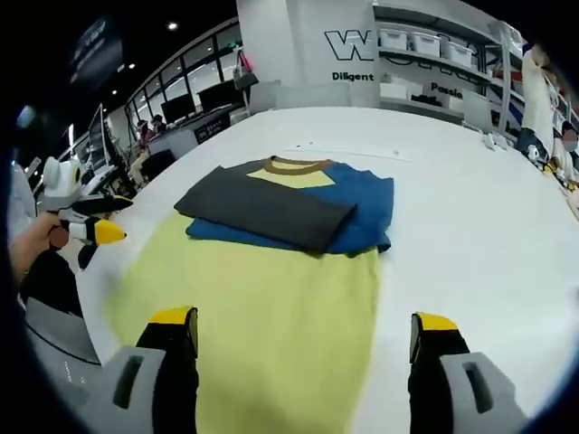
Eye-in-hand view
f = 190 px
1. Judging from the image, how far is the surface at (183, 250) from the surface at (384, 235)?
Approximately 0.259 metres
2. I need to know which of the surface at (183, 250) and the surface at (384, 235) is farther from the camera.
The surface at (183, 250)
3. Say the depth of the surface at (186, 244).
Approximately 0.241 metres
4. What's the z-distance of the surface at (277, 292) from the camera?
Approximately 0.175 metres
5. Let me know the depth of the surface at (161, 186).
Approximately 0.431 metres
6. I'm wondering how far the surface at (277, 292) is from the surface at (186, 244).
Approximately 0.160 metres
